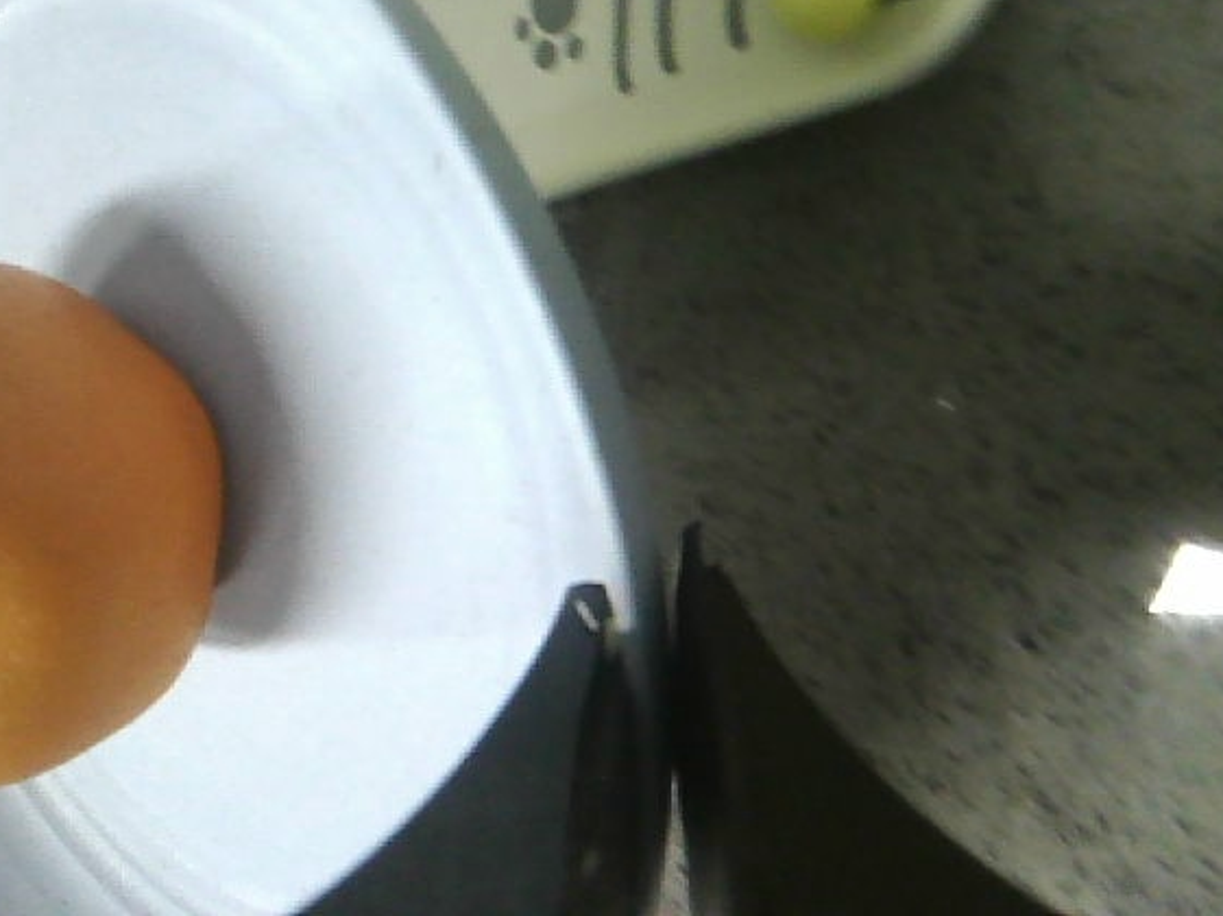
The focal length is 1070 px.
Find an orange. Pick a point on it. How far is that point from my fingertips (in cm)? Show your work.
Where the fingertips would meet: pixel (657, 662), depth ≈ 11.7 cm
Orange: pixel (77, 441), depth ≈ 14.3 cm
Forward = object depth − fingertip depth = 14.3 − 11.7 = 2.6 cm
Right of the fingertips ≈ -7.6 cm
Down from the fingertips ≈ -2.2 cm
Distance = √(forward² + right² + down²) = √(2.6² + (-7.6)² + (-2.2)²) = 8.3 cm
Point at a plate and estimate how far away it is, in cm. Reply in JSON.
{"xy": [197, 129], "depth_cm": 15.3}
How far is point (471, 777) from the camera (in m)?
0.08
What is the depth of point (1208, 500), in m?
0.15
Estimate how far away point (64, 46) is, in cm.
16.2
